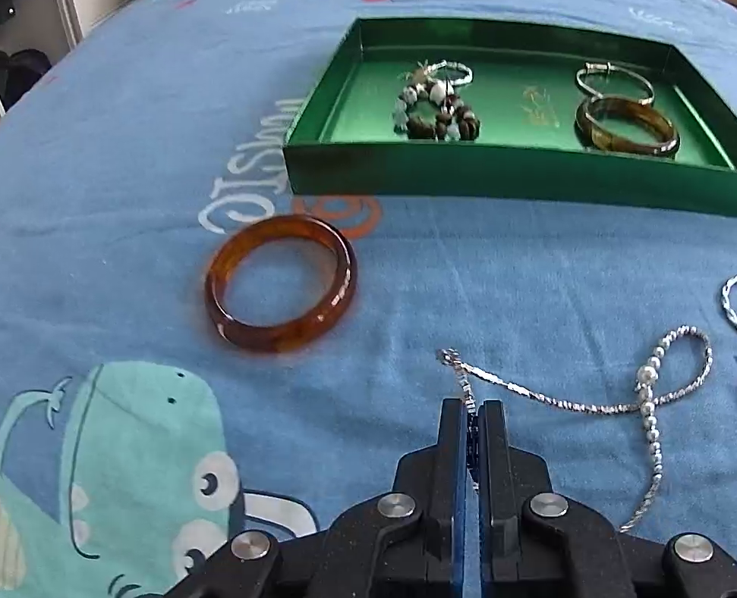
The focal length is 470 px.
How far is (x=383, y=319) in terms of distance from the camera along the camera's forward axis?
0.209 meters

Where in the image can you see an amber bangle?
[281, 282]

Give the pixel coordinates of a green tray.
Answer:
(522,178)

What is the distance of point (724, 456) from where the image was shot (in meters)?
0.142

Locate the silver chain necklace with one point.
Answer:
(583, 403)

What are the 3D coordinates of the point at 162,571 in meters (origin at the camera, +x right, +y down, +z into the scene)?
(-0.092, 0.110, 0.157)

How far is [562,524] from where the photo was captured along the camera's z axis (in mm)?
67

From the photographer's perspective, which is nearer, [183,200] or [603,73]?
[183,200]

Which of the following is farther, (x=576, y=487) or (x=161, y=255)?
(x=161, y=255)

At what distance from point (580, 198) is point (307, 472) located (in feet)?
0.646

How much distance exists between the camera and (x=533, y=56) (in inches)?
14.20

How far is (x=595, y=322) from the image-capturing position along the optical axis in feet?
0.625

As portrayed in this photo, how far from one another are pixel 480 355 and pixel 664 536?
107 mm

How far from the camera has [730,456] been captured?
14.1 centimetres

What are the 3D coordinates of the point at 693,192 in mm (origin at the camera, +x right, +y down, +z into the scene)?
(182, -62, 214)

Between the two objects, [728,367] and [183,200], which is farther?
[183,200]

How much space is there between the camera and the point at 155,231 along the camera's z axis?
0.873ft

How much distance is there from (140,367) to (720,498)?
26.5 centimetres

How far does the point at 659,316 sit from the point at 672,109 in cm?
23.1

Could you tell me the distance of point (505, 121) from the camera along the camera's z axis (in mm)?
293
